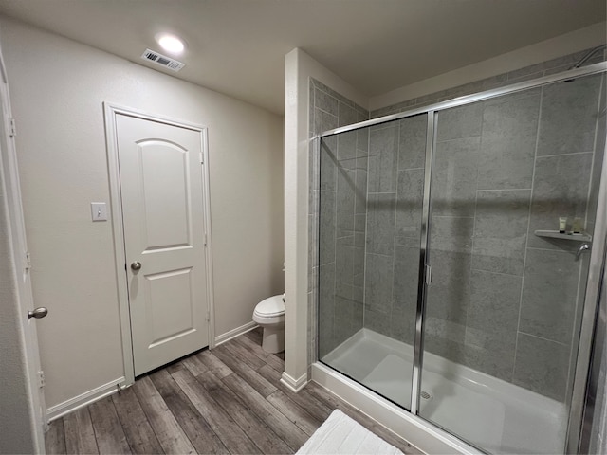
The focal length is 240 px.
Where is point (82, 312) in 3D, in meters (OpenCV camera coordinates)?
(-1.46, 0.56, 1.56)

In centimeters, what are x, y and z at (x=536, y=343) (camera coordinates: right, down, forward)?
(158, 79, 160)

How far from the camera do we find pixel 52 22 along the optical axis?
130 centimetres

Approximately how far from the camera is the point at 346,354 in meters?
2.06

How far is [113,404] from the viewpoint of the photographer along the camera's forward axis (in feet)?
5.30

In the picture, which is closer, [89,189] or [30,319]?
[30,319]

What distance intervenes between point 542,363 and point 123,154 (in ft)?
10.5

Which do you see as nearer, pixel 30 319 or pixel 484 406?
pixel 30 319

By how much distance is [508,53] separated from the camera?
1.60 m

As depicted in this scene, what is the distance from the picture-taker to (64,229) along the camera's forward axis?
1470 mm

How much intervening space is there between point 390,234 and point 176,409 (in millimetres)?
2098

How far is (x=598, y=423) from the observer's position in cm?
76

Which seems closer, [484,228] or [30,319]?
[30,319]

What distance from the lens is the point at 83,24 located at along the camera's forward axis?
1.32 metres

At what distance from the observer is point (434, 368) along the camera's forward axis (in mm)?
1903

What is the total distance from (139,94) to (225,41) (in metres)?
0.76

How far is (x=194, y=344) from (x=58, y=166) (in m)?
1.68

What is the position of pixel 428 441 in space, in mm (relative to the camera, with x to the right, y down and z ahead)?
(694, 1191, 1316)

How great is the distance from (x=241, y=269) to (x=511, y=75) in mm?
2677

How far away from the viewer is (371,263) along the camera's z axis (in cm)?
231

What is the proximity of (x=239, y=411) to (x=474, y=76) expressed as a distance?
2.90 metres
